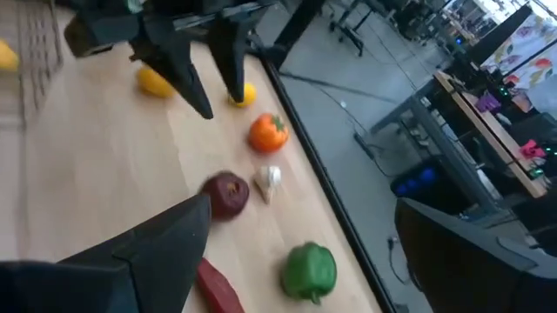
Q: In the camera view, is neither 'the gripper is right of the red chili located at (x=218, y=290)' nor 'the red chili located at (x=218, y=290) is left of the gripper' false?
Options: no | yes
A: yes
Q: Starting your eye at the red chili located at (x=218, y=290) in the image and moving it to the green pepper located at (x=308, y=275), does your gaze move right or left?
Options: right | left
A: right
